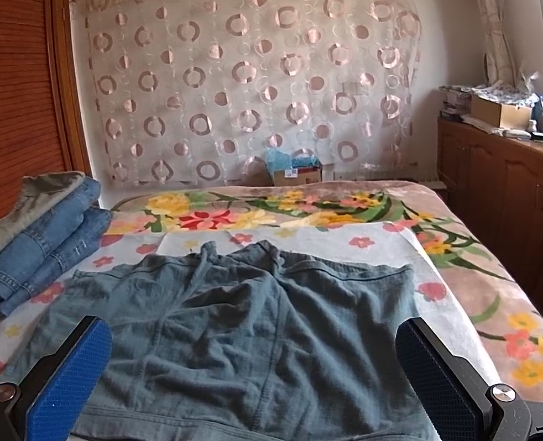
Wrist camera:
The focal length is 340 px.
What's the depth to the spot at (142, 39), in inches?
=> 78.6 in.
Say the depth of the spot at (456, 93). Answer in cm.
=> 185.9 cm.
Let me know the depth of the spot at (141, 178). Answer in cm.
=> 227.8 cm.
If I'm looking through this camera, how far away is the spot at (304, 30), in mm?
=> 1950 mm.
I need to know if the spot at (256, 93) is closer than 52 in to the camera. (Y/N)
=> N.
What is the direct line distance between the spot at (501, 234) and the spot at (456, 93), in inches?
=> 36.0 in.
